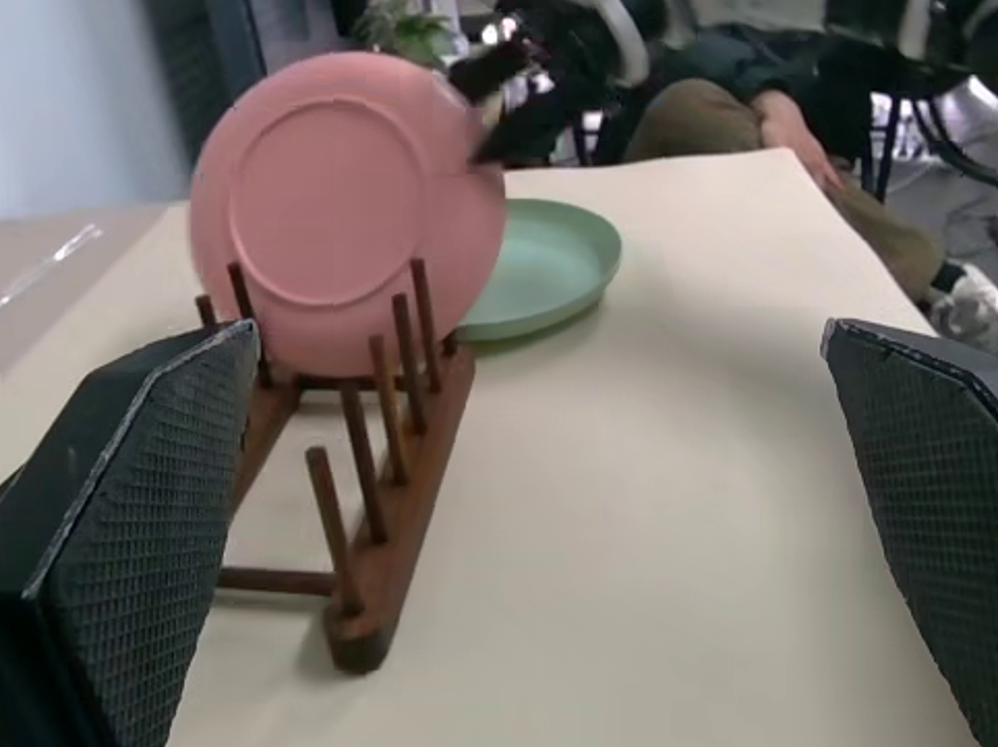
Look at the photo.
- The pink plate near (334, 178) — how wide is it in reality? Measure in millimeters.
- approx. 171 millimetres
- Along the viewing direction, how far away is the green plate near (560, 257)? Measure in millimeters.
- approx. 587 millimetres
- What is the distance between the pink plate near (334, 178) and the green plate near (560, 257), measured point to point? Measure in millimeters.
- approx. 202 millimetres
